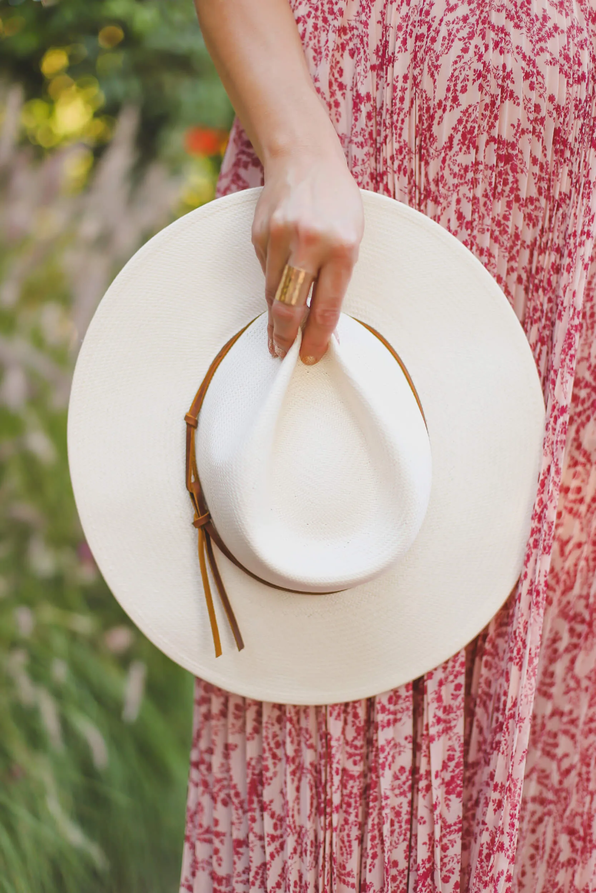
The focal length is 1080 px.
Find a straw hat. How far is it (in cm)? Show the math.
Pixel: (307, 457)
Opposite edges: (107, 297), (493, 611)
Size in the image = √((493 - 107)² + (611 - 297)²) = 498 px
Actual size ≈ 36.5 cm
Depth = focal length · actual size / size in the image = 1080 · 36.5 / 498 = 79.2 cm
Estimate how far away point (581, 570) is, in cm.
85.0
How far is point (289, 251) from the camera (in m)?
0.703
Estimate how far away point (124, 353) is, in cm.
78.3
